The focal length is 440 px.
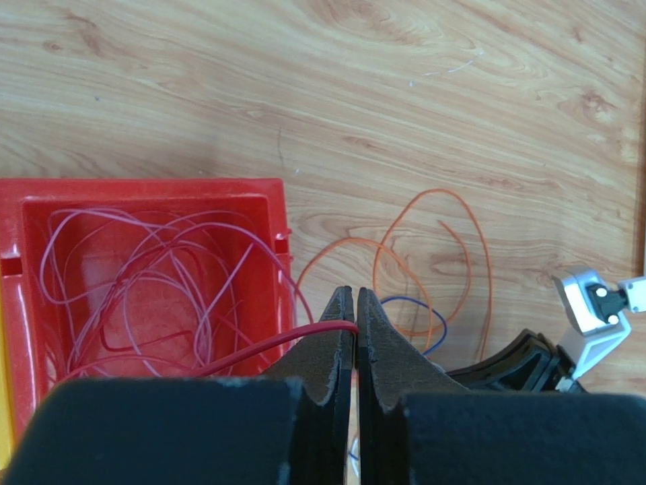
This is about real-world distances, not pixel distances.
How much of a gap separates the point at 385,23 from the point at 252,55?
4.50 inches

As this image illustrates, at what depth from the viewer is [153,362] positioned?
0.898 ft

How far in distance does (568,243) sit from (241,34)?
0.357 meters

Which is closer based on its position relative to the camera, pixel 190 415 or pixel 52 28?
pixel 190 415

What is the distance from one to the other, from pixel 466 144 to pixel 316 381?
34.0 cm

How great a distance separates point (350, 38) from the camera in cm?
32.8

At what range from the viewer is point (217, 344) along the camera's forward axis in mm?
288

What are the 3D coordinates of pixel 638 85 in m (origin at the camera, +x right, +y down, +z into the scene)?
(0.363, -0.181, 0.471)

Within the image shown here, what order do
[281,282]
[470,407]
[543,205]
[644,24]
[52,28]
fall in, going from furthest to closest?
[644,24], [543,205], [52,28], [281,282], [470,407]

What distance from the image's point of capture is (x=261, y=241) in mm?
230

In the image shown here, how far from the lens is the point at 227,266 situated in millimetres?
290

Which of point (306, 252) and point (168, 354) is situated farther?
point (306, 252)

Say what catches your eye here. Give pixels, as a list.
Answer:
- red cable (255, 349)

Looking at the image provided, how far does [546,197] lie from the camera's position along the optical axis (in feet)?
1.345

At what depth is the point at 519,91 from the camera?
39.6 centimetres

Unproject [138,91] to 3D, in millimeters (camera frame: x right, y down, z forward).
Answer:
(-110, -91, 273)

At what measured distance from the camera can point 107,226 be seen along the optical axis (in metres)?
0.263

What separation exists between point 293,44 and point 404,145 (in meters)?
0.111
